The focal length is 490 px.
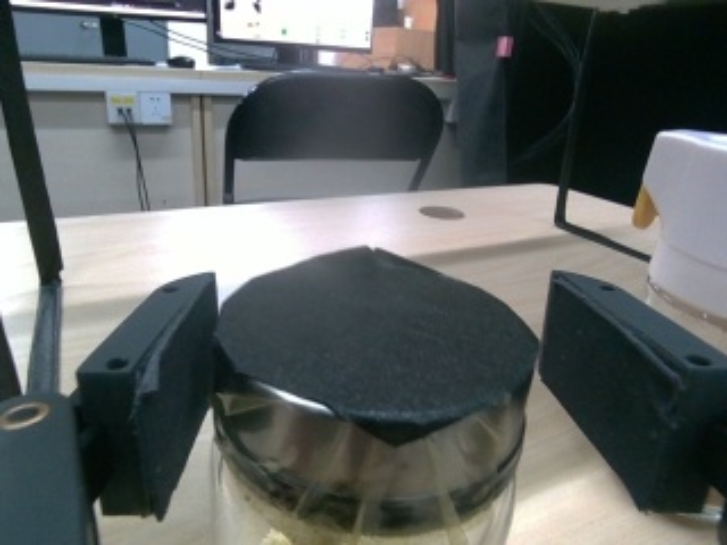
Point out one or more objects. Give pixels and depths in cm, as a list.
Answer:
- lid (375, 341): 7.8 cm

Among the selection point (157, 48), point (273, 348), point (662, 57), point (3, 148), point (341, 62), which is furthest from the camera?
point (341, 62)

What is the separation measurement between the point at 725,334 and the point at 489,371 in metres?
0.13

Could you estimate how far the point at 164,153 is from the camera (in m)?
1.39

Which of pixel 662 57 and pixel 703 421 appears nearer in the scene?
pixel 703 421

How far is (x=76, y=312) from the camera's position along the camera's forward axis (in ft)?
0.94

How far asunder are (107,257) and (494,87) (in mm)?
1353

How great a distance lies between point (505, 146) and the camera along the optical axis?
1.55 metres

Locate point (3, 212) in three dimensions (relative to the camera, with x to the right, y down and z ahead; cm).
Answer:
(-95.4, -16.0, 124.4)

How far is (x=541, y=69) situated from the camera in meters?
1.48

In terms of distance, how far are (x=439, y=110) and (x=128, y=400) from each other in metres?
1.00

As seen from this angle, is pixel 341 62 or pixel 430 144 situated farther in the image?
pixel 341 62

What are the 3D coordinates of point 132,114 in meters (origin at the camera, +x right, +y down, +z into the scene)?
(-0.631, -0.432, 1.308)

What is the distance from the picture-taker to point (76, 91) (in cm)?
123.2

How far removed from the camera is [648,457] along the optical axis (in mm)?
74

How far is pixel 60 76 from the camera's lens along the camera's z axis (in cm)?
119.4

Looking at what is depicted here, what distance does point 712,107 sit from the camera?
3.960 feet

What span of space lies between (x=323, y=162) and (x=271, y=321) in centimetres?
157.0
